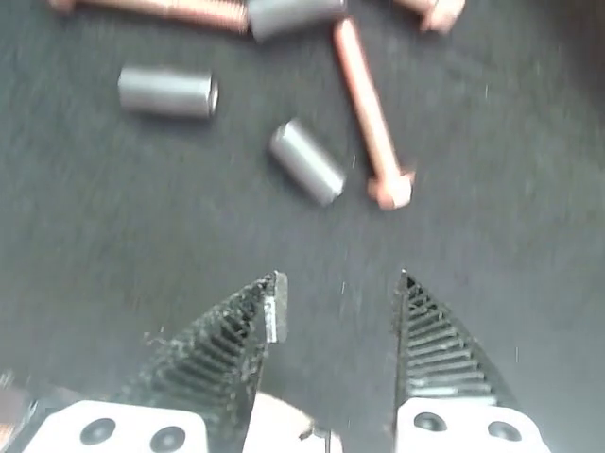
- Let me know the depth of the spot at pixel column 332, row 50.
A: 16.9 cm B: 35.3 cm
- A
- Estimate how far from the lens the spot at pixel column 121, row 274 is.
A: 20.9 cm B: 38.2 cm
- A
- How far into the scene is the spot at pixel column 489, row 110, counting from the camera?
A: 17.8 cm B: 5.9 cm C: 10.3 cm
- A
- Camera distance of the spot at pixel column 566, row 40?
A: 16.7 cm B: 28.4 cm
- A
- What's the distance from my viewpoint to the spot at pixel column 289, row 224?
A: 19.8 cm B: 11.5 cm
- A
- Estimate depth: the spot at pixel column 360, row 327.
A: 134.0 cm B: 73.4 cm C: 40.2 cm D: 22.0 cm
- D
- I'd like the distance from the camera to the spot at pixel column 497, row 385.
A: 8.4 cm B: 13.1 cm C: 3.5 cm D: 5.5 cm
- A
